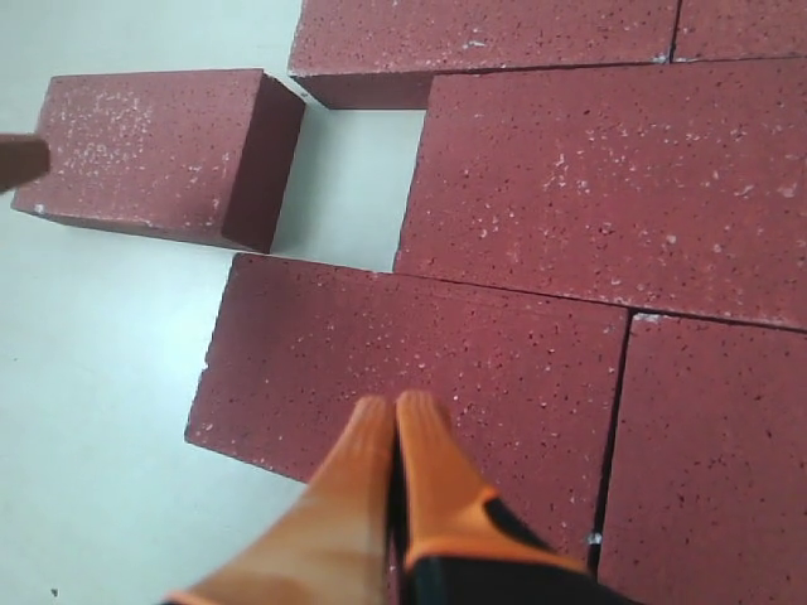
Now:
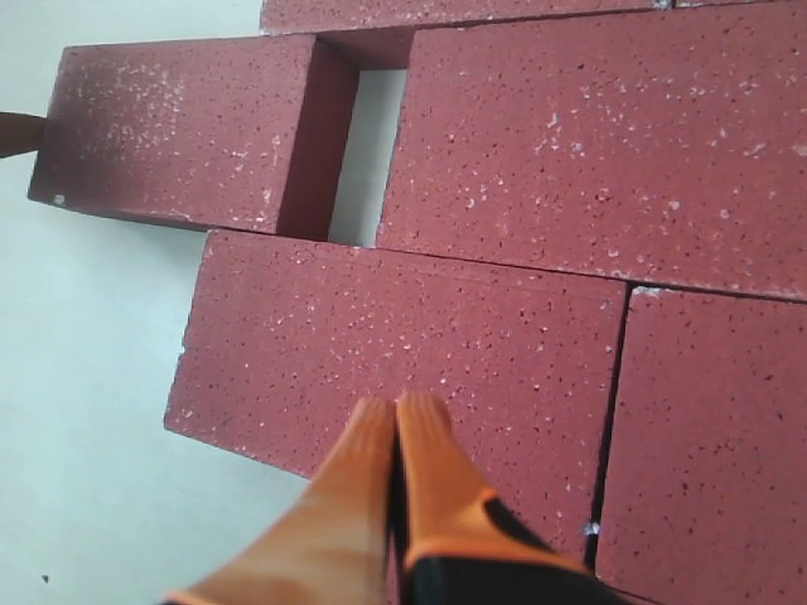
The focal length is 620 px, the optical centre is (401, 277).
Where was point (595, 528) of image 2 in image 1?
[598, 538]
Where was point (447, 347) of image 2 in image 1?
[459, 366]
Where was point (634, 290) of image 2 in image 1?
[635, 316]
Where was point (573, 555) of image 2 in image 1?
[574, 559]
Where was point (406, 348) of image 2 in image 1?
[421, 367]
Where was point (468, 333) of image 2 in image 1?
[479, 353]
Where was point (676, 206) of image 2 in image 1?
[673, 240]
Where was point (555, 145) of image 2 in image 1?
[562, 182]
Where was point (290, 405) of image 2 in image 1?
[308, 419]
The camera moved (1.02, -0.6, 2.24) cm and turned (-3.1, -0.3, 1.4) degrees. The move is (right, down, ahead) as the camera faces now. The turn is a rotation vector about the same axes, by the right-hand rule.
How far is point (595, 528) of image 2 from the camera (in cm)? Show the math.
Match in image 1: (598, 538)
Lens distortion: small
Corrected for the turn = (598, 538) rotated by (3.1, 0.3, -1.4) degrees = (603, 495)
Disparity in y = 495 - 528 = -33 px
Pixels from centre = 495 - 277 = 218 px
Depth = (focal length · move down - pixels from centre · move ahead) / disparity = (620 · (-0.6) - 218 · 2.24) / (-33) = (-372 - 488.32) / (-33) = -860.32 / (-33) = 26.1 cm
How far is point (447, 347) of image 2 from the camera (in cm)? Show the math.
Match in image 1: (459, 366)
Lens distortion: small
Corrected for the turn = (459, 366) rotated by (3.1, 0.3, -1.4) degrees = (464, 331)
Disparity in x = 464 - 447 = 17 px
Pixels from centre = 464 - 401 = 63 px
Depth = (focal length · move right - pixels from centre · move ahead) / disparity = (620 · 1.02 - 63 · 2.24) / 17 = (632.4 - 141.12) / 17 = 491.28 / 17 = 28.9 cm
